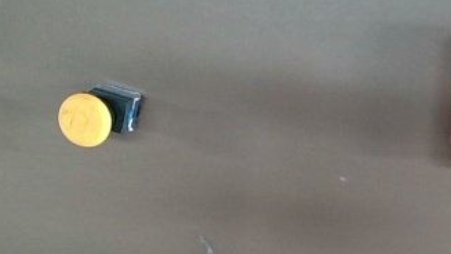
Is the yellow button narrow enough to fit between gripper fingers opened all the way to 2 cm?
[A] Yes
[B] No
B
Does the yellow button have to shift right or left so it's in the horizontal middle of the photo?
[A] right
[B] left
A
